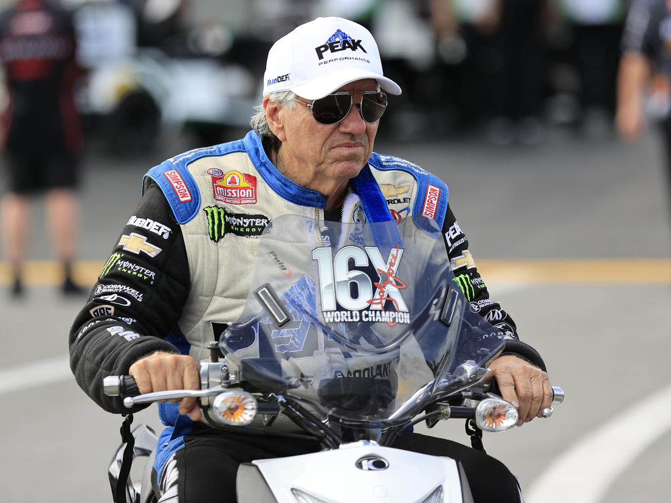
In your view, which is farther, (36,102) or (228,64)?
(228,64)

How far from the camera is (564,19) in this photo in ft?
107

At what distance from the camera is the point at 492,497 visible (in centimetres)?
570

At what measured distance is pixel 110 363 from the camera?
225 inches

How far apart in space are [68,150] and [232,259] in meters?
12.3

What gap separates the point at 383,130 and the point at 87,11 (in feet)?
16.8

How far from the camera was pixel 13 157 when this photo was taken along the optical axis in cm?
1838

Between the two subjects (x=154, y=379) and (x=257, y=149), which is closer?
(x=154, y=379)

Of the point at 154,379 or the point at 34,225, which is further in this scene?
the point at 34,225

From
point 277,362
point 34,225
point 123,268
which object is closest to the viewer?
point 277,362

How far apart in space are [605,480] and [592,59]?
2209 cm

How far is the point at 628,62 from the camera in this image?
18702 mm

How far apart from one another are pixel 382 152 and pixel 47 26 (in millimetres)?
11712

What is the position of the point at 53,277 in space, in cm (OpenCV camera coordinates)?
(-234, 22, 2020)

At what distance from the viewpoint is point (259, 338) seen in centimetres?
533

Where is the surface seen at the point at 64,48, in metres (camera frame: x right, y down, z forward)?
(-2.07, -1.55, 18.52)

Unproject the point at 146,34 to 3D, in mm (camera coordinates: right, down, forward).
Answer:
(-2321, -2657, 29767)

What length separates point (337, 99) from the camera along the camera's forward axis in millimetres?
6438

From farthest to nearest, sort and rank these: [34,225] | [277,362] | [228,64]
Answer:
[228,64], [34,225], [277,362]

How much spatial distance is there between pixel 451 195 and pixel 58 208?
834cm

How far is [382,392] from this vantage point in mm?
5309

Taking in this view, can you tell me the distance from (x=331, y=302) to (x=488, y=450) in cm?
623

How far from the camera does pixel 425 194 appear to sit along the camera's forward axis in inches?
276
